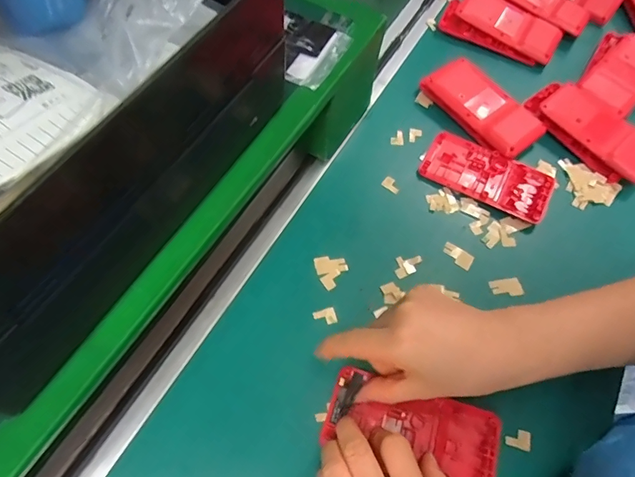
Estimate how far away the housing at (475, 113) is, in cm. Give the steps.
Endpoints: (436, 69), (528, 147)
Physical size: about 12.5 cm
Size in the image = sqrt((528 - 436)^2 + (147 - 69)^2) = 121 px
Focal length: about 440 px
Distance from the camera = focal length * physical size / size in the image = 440 * 12.5 / 121 = 45.5 cm
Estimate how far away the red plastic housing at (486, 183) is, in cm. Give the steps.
Endpoints: (426, 151), (548, 204)
Physical size: about 13.1 cm
Size in the image = sqrt((548 - 426)^2 + (204 - 151)^2) = 133 px
Distance from the camera = focal length * physical size / size in the image = 440 * 13.1 / 133 = 43.3 cm
